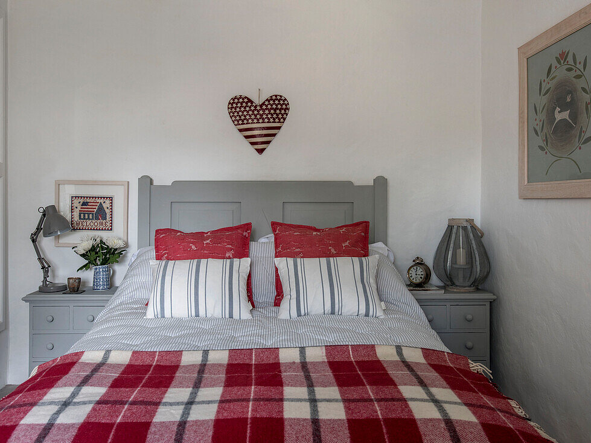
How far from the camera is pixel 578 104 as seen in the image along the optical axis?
1.96m

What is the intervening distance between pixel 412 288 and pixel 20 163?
2517 mm

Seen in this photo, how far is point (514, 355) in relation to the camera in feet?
8.27

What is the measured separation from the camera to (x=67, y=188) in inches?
112

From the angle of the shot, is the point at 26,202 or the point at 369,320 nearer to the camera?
the point at 369,320

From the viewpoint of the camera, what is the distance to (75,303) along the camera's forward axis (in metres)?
2.56

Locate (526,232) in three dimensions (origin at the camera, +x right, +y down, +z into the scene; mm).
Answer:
(1215, 56, 2405)

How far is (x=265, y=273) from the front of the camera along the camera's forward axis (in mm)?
2409

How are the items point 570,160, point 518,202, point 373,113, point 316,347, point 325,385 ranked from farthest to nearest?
point 373,113
point 518,202
point 570,160
point 316,347
point 325,385

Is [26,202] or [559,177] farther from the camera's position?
[26,202]

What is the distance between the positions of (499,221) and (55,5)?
2.99 metres

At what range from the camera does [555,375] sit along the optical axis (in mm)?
2145

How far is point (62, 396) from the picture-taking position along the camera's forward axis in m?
1.26

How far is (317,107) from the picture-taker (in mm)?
2902

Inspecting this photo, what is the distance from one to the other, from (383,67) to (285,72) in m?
0.62

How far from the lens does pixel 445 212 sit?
2955 mm

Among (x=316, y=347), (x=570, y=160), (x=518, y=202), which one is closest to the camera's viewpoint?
(x=316, y=347)

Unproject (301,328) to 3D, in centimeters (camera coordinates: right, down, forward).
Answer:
(3, 45, 193)

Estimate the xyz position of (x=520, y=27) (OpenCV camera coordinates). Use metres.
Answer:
(1.21, -1.05, 2.47)

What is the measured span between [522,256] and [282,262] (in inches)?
50.8

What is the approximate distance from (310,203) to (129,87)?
1.34m

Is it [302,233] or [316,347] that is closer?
[316,347]

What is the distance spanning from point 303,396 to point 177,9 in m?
2.51
